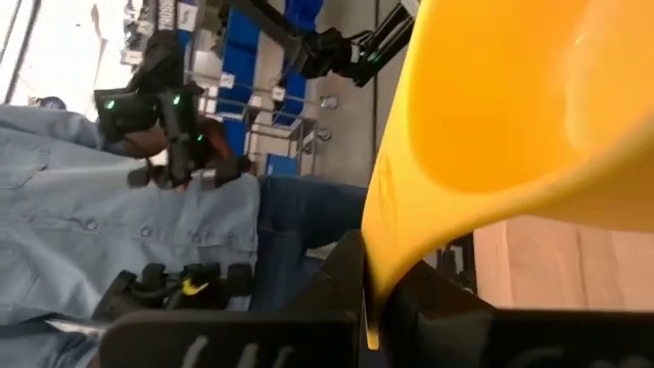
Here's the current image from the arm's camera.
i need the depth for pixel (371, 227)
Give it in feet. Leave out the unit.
0.3
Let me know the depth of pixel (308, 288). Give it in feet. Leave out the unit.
0.2
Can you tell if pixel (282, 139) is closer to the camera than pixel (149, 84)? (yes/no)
no
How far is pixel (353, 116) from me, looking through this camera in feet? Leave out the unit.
9.2
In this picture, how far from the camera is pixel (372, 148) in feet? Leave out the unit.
7.8
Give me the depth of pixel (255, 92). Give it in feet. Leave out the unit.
10.2
